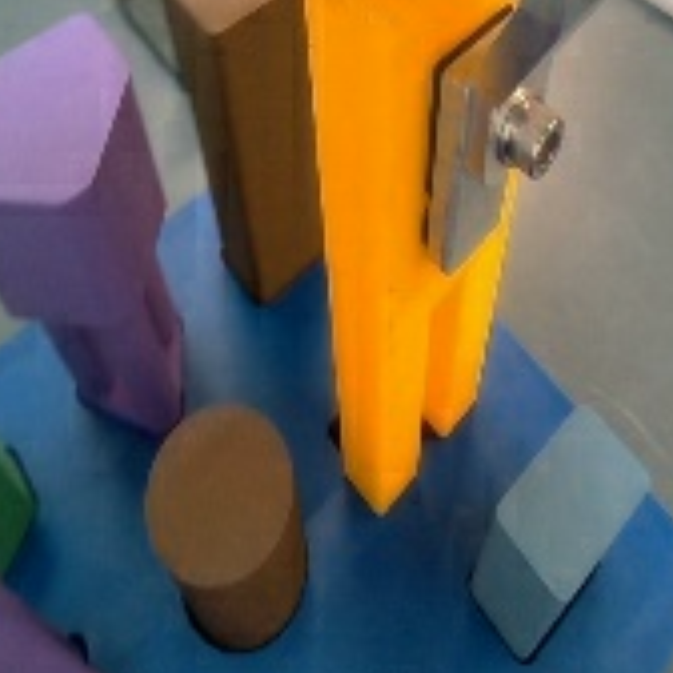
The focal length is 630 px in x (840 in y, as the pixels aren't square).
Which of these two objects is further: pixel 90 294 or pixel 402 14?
pixel 90 294

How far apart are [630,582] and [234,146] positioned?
0.17 metres

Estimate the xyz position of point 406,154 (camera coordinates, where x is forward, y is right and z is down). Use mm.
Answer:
(131, 15, -29)

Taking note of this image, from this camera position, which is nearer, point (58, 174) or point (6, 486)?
point (58, 174)

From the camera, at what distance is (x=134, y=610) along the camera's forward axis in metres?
0.21

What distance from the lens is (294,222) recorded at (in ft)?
0.80

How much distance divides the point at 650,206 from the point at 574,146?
0.168 ft

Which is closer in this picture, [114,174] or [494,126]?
[494,126]

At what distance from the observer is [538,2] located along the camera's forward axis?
0.11 metres

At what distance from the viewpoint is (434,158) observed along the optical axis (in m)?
0.14

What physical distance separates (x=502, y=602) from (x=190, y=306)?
15.1 cm

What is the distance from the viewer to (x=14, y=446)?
24.0 centimetres

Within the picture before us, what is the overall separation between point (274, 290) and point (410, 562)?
0.321ft

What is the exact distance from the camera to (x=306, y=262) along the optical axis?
26.2 cm

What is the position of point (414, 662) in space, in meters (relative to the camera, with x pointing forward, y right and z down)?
(0.202, 0.025, 0.079)

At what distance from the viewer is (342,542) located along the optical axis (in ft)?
0.72

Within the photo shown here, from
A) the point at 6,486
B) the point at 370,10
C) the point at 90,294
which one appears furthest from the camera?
the point at 6,486

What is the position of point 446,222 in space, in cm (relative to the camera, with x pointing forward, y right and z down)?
(13.7, 2.4, -1.9)

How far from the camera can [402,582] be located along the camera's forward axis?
0.21 metres

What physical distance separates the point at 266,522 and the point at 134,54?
0.31 metres

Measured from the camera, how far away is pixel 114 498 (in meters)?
0.23

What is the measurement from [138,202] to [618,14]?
1.207ft

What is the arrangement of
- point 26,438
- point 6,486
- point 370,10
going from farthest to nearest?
point 26,438 → point 6,486 → point 370,10
